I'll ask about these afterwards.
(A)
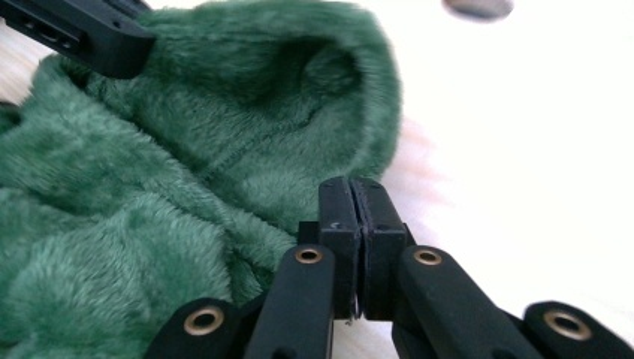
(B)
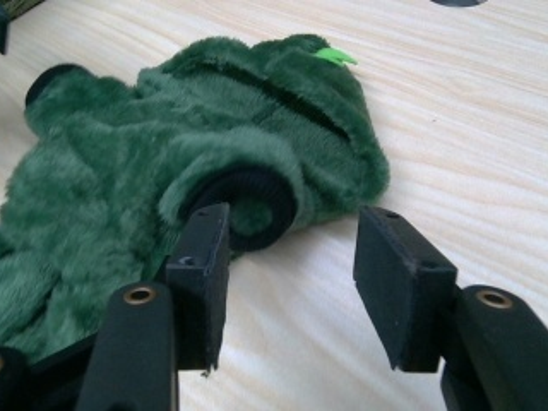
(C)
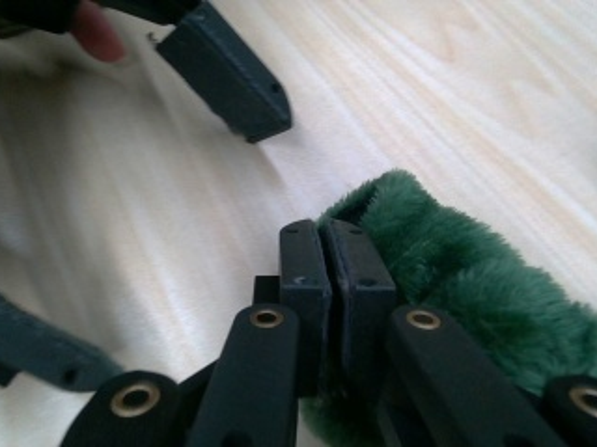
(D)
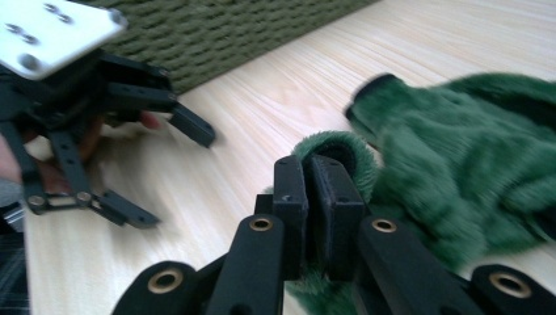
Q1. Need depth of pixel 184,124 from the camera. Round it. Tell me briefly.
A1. 23 cm or so.

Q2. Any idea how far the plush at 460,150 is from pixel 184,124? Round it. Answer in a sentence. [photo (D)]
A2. I'd say 20 cm.

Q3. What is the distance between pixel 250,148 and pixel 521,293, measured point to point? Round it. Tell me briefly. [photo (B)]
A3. Somewhere around 13 cm.

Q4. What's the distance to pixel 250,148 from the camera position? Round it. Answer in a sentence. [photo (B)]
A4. It's about 13 cm away.

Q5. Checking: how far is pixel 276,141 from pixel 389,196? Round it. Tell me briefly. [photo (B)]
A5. About 7 cm apart.

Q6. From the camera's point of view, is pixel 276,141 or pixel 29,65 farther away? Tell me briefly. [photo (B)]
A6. pixel 29,65

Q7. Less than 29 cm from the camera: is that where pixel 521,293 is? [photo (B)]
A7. yes

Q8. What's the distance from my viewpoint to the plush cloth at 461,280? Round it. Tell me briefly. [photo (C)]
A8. 8 cm or so.

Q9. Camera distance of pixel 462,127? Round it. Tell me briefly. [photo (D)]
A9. 17 cm, roughly.

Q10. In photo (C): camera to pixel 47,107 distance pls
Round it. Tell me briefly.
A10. Around 14 cm.

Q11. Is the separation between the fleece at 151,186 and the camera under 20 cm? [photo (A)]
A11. yes

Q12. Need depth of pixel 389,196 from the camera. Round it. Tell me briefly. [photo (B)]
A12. Looks like 19 cm.

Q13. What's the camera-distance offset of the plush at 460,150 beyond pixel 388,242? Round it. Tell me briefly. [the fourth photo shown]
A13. Close to 10 cm.

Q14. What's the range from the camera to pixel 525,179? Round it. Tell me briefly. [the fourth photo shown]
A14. Roughly 14 cm.

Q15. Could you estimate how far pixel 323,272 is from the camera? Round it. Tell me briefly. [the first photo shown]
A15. Approximately 6 cm.

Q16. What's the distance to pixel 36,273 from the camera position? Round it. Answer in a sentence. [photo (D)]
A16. It's 20 cm away.

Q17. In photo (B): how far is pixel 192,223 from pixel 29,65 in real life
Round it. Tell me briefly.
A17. 27 cm or so.

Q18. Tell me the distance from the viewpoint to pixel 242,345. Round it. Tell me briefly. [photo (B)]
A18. 16 cm or so.

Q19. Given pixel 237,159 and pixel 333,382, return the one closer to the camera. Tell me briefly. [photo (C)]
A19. Going with pixel 333,382.

